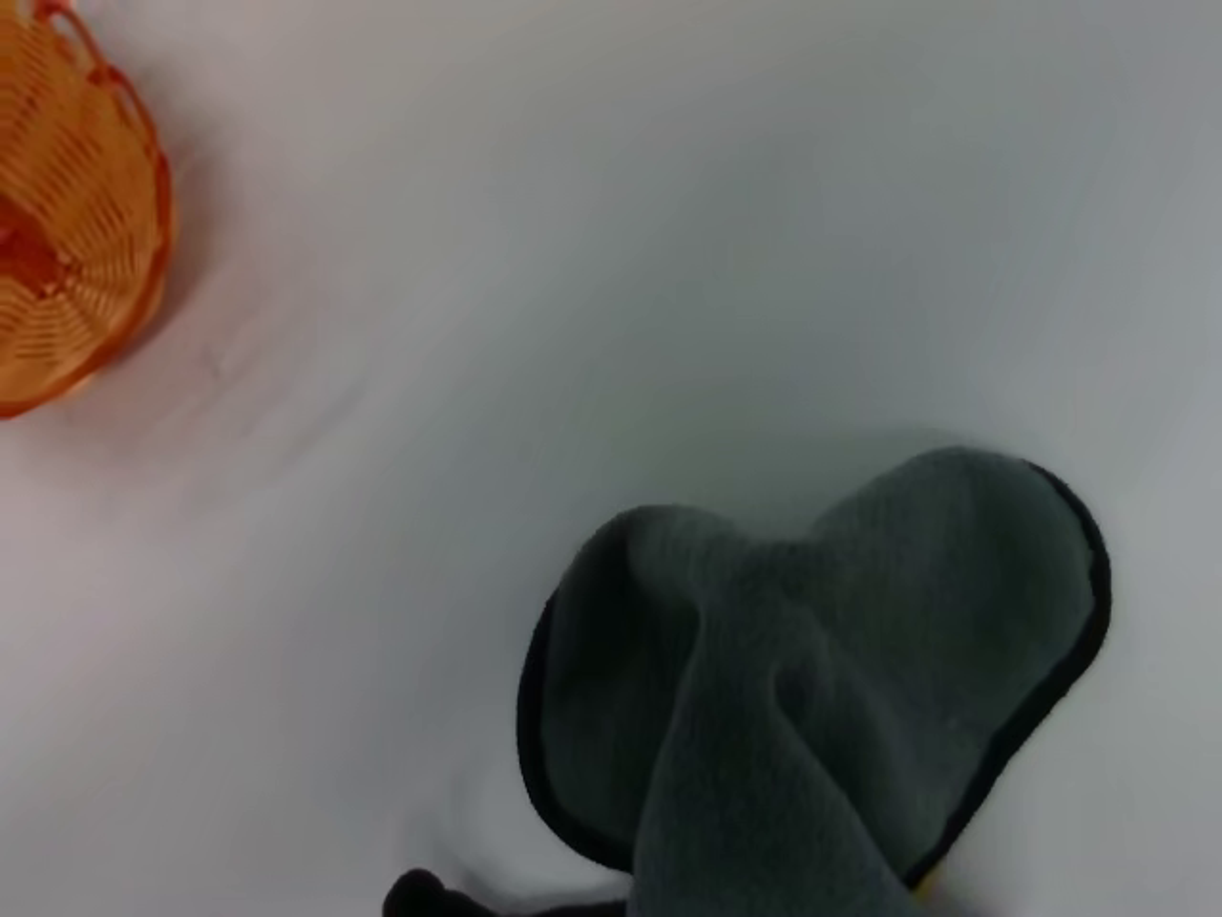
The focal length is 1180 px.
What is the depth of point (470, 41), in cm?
35.5
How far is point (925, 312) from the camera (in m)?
0.351
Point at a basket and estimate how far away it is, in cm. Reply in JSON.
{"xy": [67, 213], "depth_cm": 34.8}
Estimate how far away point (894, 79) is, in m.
0.352
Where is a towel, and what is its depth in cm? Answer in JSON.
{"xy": [800, 707], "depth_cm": 24.5}
